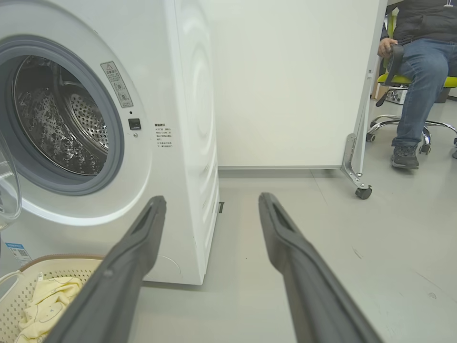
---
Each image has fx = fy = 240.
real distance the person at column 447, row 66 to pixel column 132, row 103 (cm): 148.5
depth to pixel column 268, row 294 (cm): 62.2
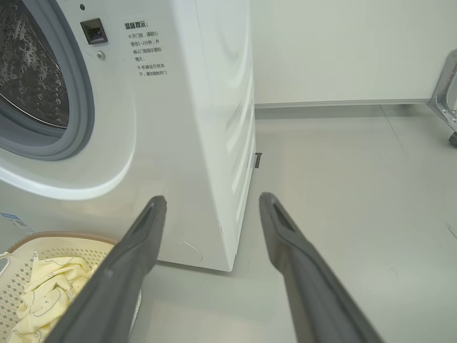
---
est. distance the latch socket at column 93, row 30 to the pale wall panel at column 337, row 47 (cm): 72.9
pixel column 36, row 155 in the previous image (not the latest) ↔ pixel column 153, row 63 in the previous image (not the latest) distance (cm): 41.3
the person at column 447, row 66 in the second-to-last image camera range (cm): 116.3
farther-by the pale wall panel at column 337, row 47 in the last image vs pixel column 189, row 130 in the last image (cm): 47.5
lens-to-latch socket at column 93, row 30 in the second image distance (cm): 21.5
